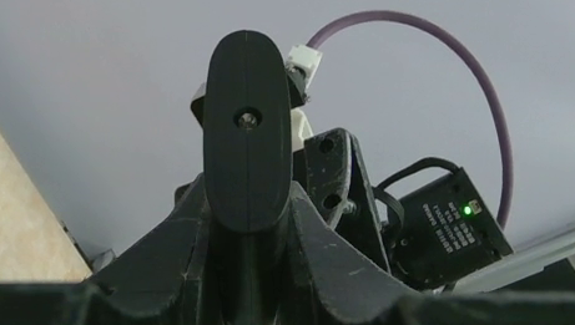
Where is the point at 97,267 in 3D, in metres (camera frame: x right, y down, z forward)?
(-0.292, 0.160, 0.820)

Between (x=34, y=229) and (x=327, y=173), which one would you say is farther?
(x=34, y=229)

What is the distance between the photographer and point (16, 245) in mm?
647

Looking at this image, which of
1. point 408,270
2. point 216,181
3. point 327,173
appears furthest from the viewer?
point 408,270

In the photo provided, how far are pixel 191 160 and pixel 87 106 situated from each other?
0.172 m

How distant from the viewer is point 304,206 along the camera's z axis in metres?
0.125

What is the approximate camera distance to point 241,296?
107mm

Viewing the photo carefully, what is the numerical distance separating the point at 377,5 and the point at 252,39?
0.686 metres

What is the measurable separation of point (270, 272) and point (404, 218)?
0.231 meters

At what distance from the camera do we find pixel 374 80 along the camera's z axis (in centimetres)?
78.2

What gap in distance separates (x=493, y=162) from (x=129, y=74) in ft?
1.840

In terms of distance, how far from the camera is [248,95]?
94mm

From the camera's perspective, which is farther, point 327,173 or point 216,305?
point 327,173

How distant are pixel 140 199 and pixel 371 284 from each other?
30.88 inches

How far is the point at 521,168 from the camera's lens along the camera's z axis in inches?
33.33

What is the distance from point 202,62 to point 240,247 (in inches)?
27.20

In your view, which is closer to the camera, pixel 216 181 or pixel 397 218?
pixel 216 181

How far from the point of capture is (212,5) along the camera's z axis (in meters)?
0.727

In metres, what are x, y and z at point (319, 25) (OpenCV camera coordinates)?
(0.044, -0.192, 0.747)

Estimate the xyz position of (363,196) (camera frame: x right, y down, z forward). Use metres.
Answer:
(0.034, 0.015, 0.252)

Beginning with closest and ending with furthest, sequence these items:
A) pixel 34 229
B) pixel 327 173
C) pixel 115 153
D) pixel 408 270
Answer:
pixel 327 173 → pixel 408 270 → pixel 34 229 → pixel 115 153

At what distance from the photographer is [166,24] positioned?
0.732 meters

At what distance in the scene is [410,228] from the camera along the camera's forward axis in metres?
0.317
